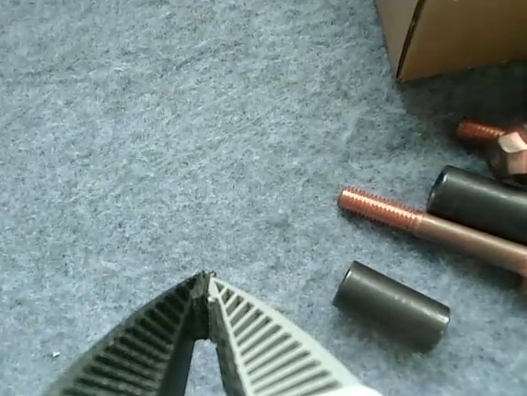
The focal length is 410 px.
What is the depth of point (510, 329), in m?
0.142
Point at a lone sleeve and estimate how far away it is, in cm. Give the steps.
Position in the image: (392, 305)
Edges: (383, 325), (404, 284)
Span in pixels = sqrt((404 - 383)**2 + (325 - 284)**2) = 46 px
Physical span ~ 1.5 cm
Distance = focal length * physical span / span in pixels = 410 * 1.5 / 46 = 13.4 cm
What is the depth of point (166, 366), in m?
0.091
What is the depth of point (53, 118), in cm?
20.3
